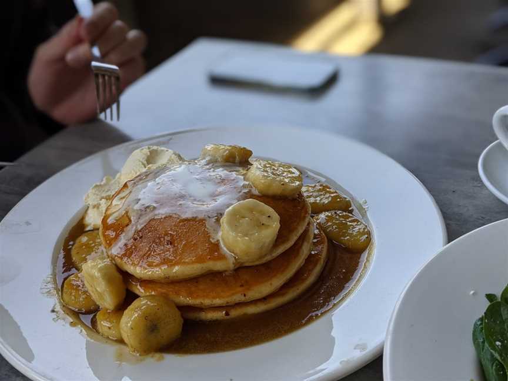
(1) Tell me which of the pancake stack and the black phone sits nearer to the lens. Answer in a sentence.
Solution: Measured from the camera, the closer of the pancake stack and the black phone is the pancake stack.
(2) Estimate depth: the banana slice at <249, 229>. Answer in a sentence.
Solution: The range from the camera to the banana slice at <249, 229> is 474 mm.
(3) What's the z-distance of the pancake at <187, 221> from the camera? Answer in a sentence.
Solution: The z-distance from the camera to the pancake at <187, 221> is 495 mm.
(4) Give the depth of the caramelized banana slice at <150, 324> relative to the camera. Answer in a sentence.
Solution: The photo places the caramelized banana slice at <150, 324> at a depth of 462 mm.
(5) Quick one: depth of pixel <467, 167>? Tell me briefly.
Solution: Along the camera's viewing axis, pixel <467, 167> is 632 mm out.
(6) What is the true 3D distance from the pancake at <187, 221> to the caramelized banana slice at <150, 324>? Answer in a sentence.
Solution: The vector from the pancake at <187, 221> to the caramelized banana slice at <150, 324> has a length of 66 mm.
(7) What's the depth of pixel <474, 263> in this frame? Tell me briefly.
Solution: Pixel <474, 263> is at a depth of 443 mm.
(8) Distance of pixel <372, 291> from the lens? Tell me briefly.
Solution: Looking through the camera, pixel <372, 291> is about 481 mm away.
